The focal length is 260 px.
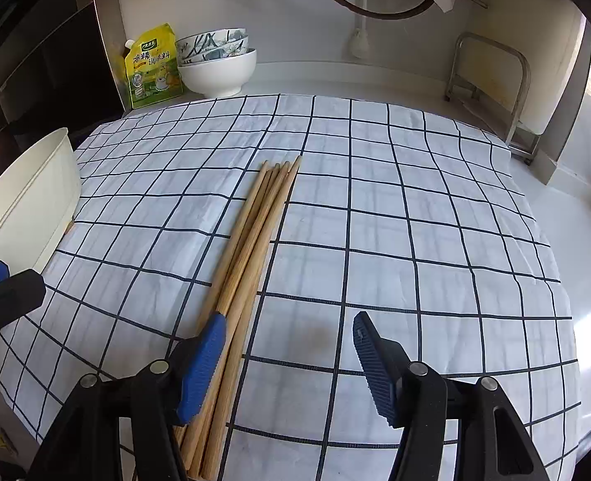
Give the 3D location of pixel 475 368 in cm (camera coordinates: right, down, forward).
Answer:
(10.6, 7.2, 10.7)

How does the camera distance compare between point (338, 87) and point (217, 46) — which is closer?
point (217, 46)

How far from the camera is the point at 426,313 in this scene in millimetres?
133

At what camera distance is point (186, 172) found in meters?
0.226

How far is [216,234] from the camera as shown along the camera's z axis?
17.5cm

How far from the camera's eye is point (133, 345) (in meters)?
0.121

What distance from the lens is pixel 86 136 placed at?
381mm

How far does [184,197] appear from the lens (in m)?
0.201

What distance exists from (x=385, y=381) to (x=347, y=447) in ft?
0.183

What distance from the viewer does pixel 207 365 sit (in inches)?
3.32

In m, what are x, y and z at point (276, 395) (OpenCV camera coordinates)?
(-0.009, 0.075, 0.108)

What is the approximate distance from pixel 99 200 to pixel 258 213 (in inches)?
7.49

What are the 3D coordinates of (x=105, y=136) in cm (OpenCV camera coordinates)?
(-31.9, -18.5, 31.8)

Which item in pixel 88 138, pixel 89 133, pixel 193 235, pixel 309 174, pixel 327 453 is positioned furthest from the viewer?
pixel 89 133

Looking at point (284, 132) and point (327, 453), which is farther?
point (284, 132)

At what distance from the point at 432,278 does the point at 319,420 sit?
0.110 m

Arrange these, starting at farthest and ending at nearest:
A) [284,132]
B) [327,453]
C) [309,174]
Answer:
1. [284,132]
2. [309,174]
3. [327,453]

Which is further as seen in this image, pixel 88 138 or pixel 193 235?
pixel 88 138

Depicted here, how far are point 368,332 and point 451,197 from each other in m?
0.168

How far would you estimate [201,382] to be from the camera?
0.075m

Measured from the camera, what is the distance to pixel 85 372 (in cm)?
10.5

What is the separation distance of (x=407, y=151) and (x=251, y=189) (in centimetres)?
17.0

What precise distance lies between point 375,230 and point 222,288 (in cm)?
11.0
